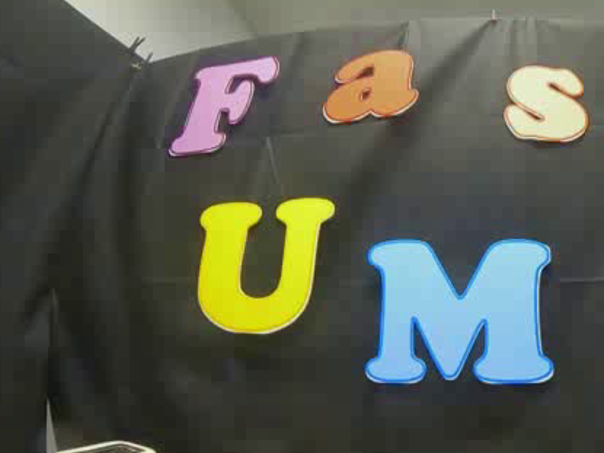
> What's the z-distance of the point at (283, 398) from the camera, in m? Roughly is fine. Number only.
0.91
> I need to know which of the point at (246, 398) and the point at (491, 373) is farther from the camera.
point at (246, 398)
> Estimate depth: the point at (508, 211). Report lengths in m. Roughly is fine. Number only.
0.85
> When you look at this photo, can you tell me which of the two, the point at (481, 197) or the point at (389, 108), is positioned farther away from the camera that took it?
point at (389, 108)
